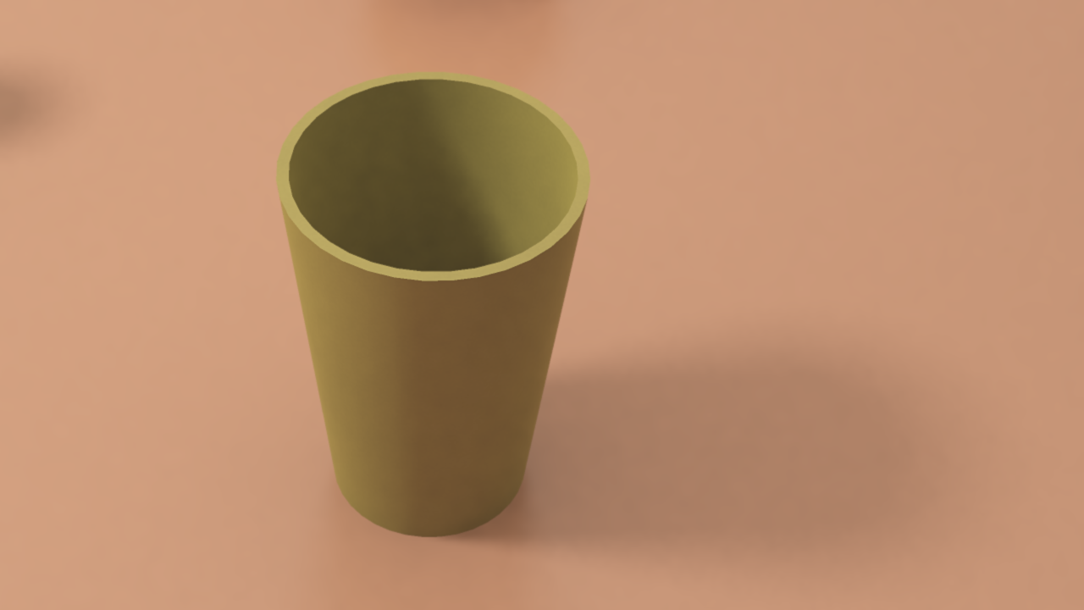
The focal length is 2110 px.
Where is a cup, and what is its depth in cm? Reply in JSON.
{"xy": [431, 340], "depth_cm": 50.5}
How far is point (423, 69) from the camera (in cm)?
71.5
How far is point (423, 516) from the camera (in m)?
0.565
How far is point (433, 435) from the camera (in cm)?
53.6
